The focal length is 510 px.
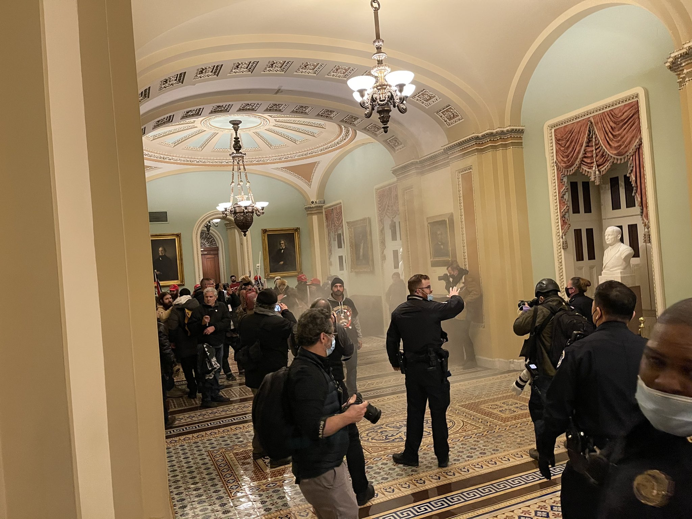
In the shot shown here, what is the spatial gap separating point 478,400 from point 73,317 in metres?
6.05

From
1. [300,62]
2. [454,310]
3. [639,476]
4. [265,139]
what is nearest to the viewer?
[639,476]

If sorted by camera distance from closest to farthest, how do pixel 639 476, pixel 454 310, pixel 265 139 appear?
pixel 639 476 → pixel 454 310 → pixel 265 139

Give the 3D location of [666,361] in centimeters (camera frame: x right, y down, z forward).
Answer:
(79, 25, 125)

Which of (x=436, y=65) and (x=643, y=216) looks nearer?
(x=643, y=216)

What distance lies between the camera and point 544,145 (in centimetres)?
813

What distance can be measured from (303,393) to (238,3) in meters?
5.32

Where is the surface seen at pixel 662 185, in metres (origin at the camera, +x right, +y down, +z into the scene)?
(3.87, -0.90, 6.20)

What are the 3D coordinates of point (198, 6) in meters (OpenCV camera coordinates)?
(-1.68, -2.89, 5.78)

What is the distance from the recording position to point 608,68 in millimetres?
6906

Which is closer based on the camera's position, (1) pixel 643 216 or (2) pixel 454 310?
(2) pixel 454 310

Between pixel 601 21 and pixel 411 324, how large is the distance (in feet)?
17.6

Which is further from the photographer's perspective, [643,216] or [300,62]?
[300,62]

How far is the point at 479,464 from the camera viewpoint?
451 centimetres

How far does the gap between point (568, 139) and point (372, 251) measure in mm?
6803

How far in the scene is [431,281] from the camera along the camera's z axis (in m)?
10.5

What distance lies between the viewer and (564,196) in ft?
25.9

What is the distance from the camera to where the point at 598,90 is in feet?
23.3

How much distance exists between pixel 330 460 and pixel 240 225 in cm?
1073

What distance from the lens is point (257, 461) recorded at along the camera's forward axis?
501cm

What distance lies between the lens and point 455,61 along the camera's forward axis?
25.9 feet

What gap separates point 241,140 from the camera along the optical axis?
14562 mm

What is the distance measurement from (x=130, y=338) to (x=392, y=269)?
11.2 meters
